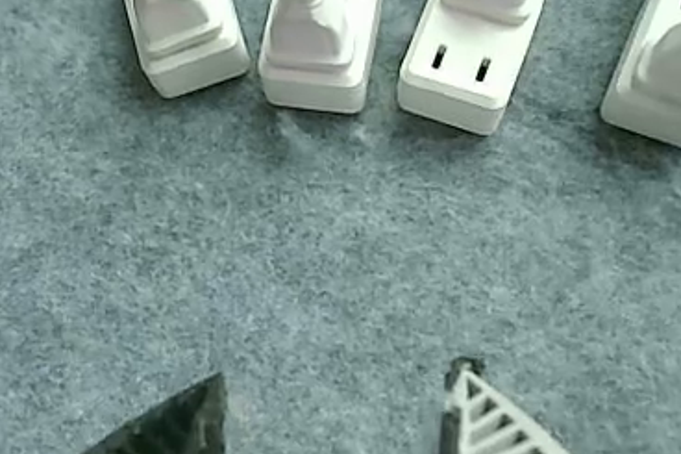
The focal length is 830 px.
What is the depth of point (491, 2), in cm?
21.5
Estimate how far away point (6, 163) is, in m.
0.259
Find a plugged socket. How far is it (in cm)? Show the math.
Position in the image: (461, 63)
Edges: (423, 13), (527, 52)
Size in the image = √((527 - 423)² + (52 - 13)²) = 111 px
Actual size ≈ 2.9 cm
Distance from the camera = focal length × actual size / size in the image = 830 × 2.9 / 111 = 21.7 cm
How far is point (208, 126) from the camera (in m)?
0.250
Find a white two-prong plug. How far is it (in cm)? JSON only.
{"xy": [185, 30], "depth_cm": 22.8}
